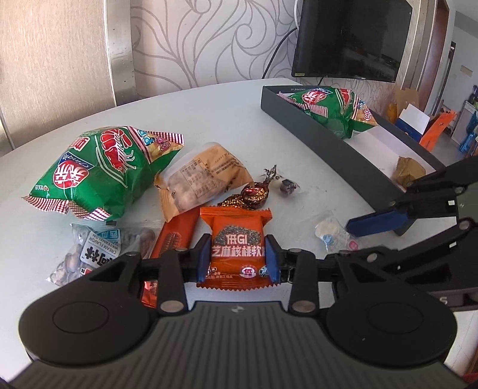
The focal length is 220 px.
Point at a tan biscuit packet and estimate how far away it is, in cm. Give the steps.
Pixel: (203, 179)
Endpoints: (159, 195), (238, 159)
Span in pixels = √((238 − 159)² + (195 − 159)²) = 87 px
Actual span ≈ 7.3 cm
Distance from the camera = focal length × actual span / span in pixels = 220 × 7.3 / 87 = 18.5 cm
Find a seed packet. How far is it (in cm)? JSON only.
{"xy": [96, 251], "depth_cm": 12.5}
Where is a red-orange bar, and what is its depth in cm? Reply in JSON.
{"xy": [173, 236], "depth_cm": 16.3}
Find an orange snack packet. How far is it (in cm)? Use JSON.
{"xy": [237, 239], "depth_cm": 14.3}
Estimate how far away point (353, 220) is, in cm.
18.0
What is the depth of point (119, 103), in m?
0.413
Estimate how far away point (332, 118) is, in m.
0.248
